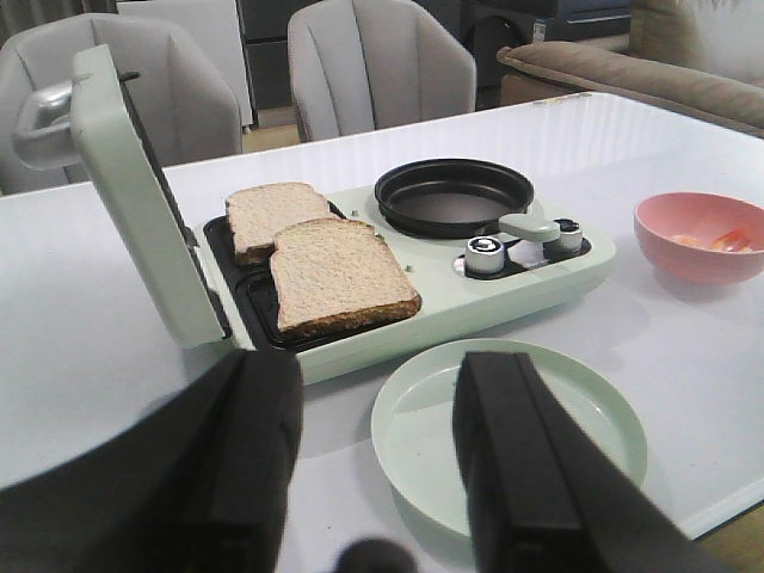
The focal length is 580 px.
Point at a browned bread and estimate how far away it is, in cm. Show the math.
Pixel: (340, 279)
Opposite edges: (275, 285), (397, 262)
Size in the image = sqrt((397 - 275)**2 + (285 - 262)**2) = 124 px
True size ~ 10.2 cm
Distance = focal length * true size / size in the image = 580 * 10.2 / 124 = 47.7 cm
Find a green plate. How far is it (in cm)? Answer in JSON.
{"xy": [412, 436], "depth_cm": 41.3}
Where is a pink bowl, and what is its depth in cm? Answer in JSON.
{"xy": [704, 217], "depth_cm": 61.5}
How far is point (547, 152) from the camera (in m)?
0.904
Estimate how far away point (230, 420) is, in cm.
9.4
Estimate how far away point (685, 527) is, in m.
0.355
